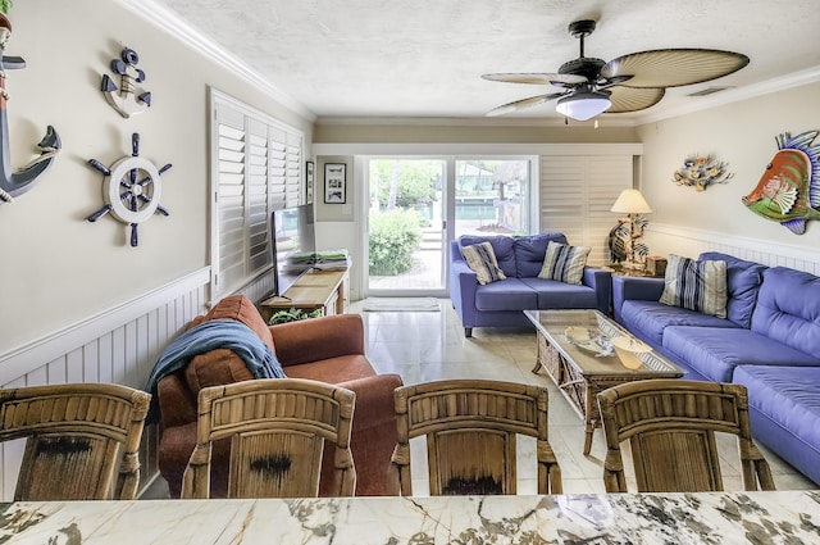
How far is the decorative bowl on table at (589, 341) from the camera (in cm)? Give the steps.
Edges: (564, 330), (614, 352)
Physical size ≈ 35.7 cm
Size in pixels = √((614 − 564)² + (352 − 330)²) = 55 px
Focal length ≈ 490 px
Depth = focal length × physical size ÷ size in pixels = 490 × 35.7 ÷ 55 = 318.1 cm
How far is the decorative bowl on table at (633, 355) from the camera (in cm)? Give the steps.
Edges: (610, 339), (642, 363)
Physical size ≈ 24.8 cm
Size in pixels = √((642 − 610)² + (363 − 339)²) = 40 px
Depth = focal length × physical size ÷ size in pixels = 490 × 24.8 ÷ 40 = 303.8 cm
